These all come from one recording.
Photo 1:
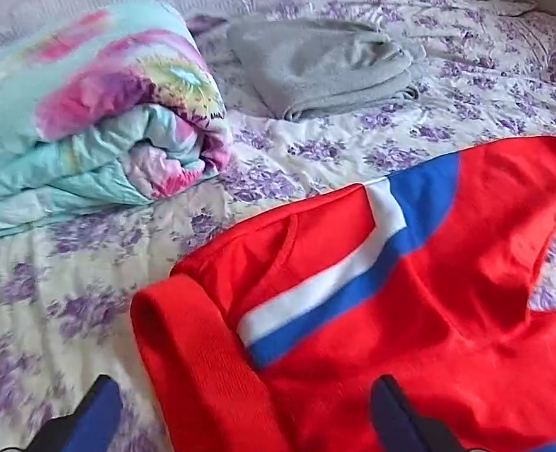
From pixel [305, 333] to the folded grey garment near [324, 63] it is 39 cm.
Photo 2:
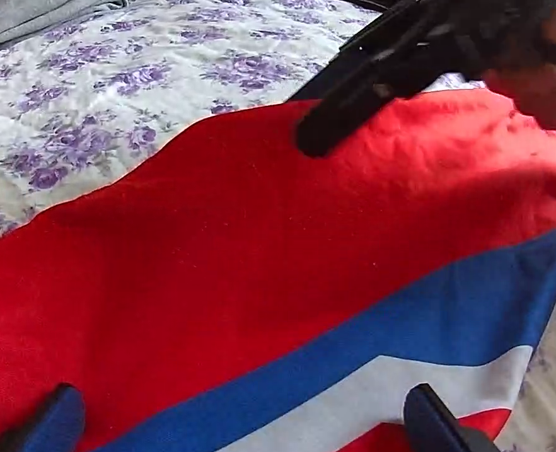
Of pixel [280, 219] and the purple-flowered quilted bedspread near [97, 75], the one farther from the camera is the purple-flowered quilted bedspread near [97, 75].
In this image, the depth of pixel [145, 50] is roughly 31 cm.
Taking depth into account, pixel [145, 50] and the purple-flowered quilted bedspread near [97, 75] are 6 cm apart.
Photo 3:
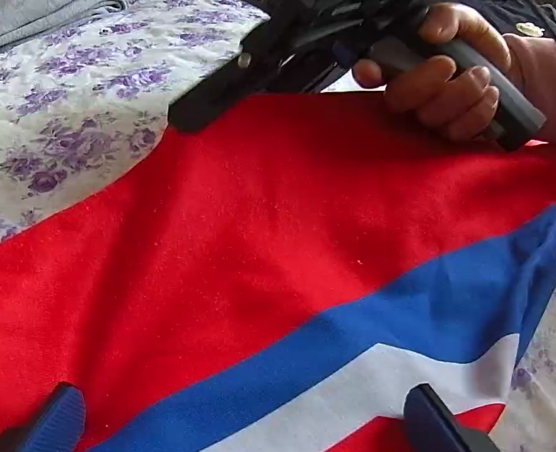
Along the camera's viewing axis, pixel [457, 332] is 13 cm out.
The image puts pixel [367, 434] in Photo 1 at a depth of 16 cm.
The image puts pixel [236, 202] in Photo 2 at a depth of 16 cm.
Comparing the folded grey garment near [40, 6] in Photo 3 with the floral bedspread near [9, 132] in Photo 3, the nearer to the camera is the floral bedspread.
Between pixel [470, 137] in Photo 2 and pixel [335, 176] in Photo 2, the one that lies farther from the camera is pixel [470, 137] in Photo 2.
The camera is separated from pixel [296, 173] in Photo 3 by 18 cm.
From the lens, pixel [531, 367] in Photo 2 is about 14 cm away.
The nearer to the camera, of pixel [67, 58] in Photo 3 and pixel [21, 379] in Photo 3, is pixel [21, 379] in Photo 3.
